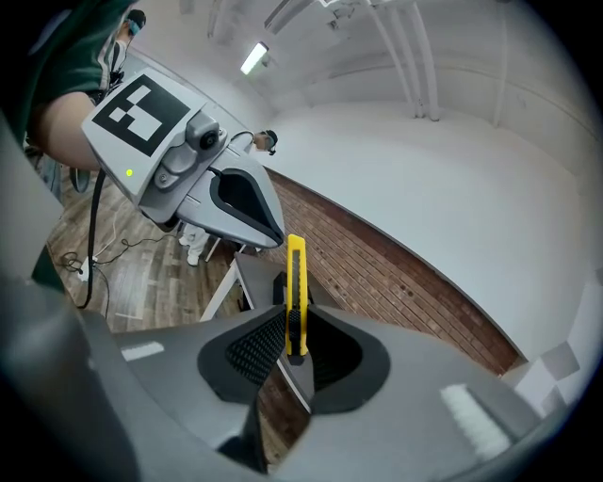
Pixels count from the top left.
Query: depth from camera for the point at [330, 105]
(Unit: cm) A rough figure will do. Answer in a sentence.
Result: The z-distance from the camera to the point at [330, 105] is 198 centimetres.
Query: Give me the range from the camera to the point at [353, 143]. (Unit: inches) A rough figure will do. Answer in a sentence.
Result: The z-distance from the camera to the point at [353, 143] is 55 inches.
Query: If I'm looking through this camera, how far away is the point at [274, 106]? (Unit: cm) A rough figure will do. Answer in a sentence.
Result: In camera coordinates, the point at [274, 106] has a depth of 323 centimetres.
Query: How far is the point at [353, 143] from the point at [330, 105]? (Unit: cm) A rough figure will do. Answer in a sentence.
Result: The distance of the point at [353, 143] from the point at [330, 105] is about 141 centimetres.
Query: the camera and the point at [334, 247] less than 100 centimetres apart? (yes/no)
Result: No.
